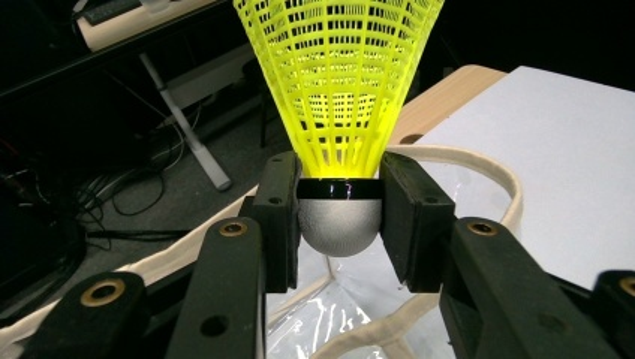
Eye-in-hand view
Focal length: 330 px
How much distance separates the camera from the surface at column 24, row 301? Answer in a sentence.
Seen from the camera, the surface at column 24, row 301 lies at a depth of 50.3 inches.

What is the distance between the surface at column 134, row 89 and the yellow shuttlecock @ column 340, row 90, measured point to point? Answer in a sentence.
The yellow shuttlecock @ column 340, row 90 lies at a distance from the surface at column 134, row 89 of about 68.7 inches.

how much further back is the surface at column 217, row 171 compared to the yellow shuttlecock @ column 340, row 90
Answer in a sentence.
Compared with the yellow shuttlecock @ column 340, row 90, the surface at column 217, row 171 is farther from the lens by 56.7 inches.

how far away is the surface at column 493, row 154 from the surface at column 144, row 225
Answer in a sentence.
A string stretched from the surface at column 144, row 225 to the surface at column 493, row 154 would measure 56.0 inches.

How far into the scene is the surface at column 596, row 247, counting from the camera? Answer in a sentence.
The distance between the camera and the surface at column 596, row 247 comes out to 12.8 inches.

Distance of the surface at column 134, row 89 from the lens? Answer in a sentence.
The camera sees the surface at column 134, row 89 at a depth of 60.3 inches.

